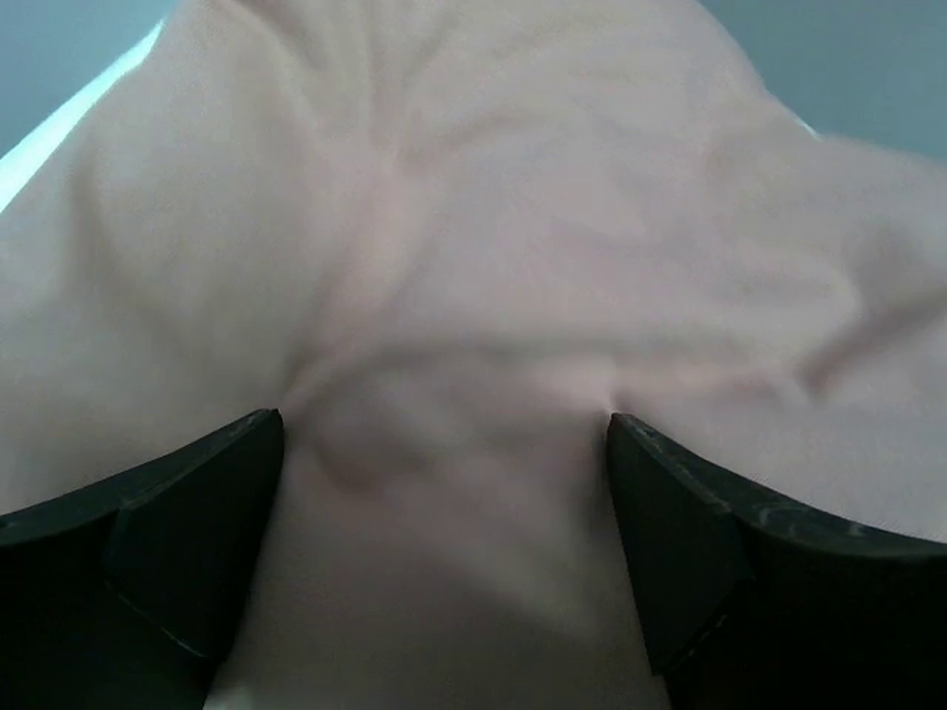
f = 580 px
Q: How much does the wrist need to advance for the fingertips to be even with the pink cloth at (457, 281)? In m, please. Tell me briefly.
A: Approximately 0.016 m.
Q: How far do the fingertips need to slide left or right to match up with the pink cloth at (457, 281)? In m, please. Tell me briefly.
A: Looks like 0.004 m to the right.
